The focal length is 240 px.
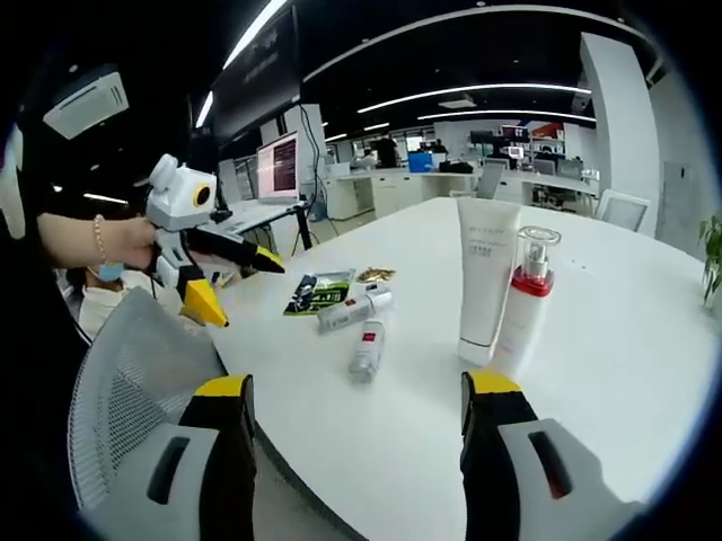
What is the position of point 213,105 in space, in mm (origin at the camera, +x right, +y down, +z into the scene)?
(-646, -749, 732)

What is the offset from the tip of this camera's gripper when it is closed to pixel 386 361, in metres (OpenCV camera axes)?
(0.025, 0.057, 0.156)

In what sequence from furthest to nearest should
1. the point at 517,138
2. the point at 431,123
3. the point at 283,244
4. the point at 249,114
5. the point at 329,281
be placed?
the point at 431,123, the point at 517,138, the point at 283,244, the point at 249,114, the point at 329,281

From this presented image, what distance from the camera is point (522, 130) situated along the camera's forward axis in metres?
3.352

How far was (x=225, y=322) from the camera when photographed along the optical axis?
0.172m

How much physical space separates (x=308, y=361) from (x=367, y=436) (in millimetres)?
139

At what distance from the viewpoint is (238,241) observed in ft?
0.916

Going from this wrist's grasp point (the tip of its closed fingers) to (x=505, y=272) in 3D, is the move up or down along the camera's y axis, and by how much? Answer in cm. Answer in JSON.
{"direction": "up", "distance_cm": 5.5}

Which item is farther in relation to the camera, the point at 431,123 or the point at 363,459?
the point at 431,123

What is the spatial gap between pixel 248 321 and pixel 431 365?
32.8 cm

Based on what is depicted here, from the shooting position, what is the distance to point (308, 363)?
0.300 m

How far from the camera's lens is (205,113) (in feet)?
8.807

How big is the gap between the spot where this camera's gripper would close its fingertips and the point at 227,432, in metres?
0.088

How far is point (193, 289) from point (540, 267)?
0.958 feet

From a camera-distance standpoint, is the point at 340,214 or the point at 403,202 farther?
the point at 340,214

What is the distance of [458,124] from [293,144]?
19.801 ft

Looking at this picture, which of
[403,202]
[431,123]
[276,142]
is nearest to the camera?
[276,142]

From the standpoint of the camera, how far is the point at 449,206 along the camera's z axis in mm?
961

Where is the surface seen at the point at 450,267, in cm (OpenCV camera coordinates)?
(19.5, -0.8, 47.5)

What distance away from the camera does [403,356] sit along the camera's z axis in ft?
0.937

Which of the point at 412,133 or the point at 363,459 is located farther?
the point at 412,133

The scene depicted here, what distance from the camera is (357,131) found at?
5.206 meters

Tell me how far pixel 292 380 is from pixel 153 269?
0.226 m

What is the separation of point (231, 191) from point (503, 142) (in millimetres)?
6014

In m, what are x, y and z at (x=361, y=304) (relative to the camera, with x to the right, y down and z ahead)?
(0.006, 0.051, 0.362)

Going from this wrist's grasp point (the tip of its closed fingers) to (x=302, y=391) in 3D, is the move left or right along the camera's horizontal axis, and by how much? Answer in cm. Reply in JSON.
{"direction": "left", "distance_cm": 7.7}

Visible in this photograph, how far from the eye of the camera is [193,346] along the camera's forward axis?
302 mm
